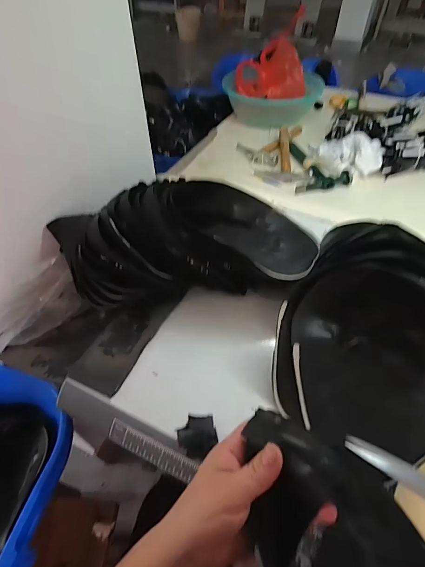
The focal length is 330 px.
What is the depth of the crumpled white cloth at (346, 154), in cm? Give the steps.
Edges: (316, 153), (383, 153)
Actual size ~ 17.4 cm
Apparent size = 383 - 316 = 67 px
Depth = focal length * actual size / apparent size = 330 * 17.4 / 67 = 85.7 cm
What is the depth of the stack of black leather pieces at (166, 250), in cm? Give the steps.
Edges: (63, 257), (310, 235)
Actual size ~ 38.8 cm
Apparent size = sqrt((310 - 63)**2 + (257 - 235)**2) = 248 px
Depth = focal length * actual size / apparent size = 330 * 38.8 / 248 = 51.6 cm
